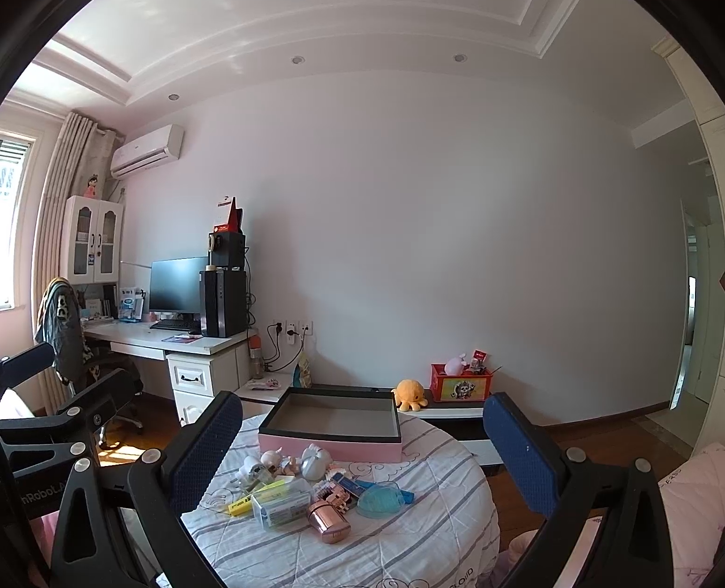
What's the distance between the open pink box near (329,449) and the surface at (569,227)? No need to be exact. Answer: 2.0 metres
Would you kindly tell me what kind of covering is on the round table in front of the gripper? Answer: A striped, quilted-looking cloth
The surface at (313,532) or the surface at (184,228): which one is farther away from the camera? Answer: the surface at (184,228)
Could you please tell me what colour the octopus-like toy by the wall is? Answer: Orange
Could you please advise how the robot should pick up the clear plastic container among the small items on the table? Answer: Gently, by its sides, without squeezing hard
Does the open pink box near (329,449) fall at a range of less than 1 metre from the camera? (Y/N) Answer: Y
